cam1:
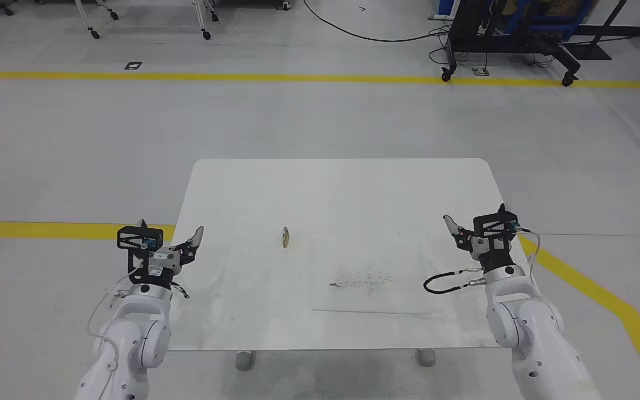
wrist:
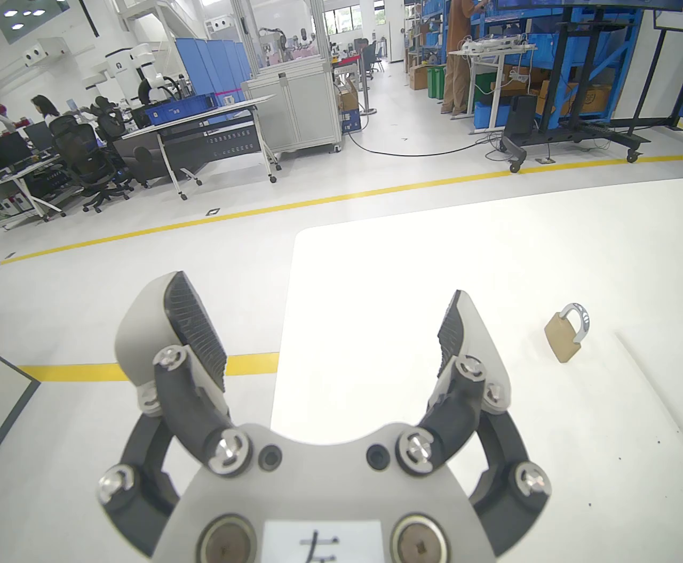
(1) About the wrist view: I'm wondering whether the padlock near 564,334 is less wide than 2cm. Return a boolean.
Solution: False
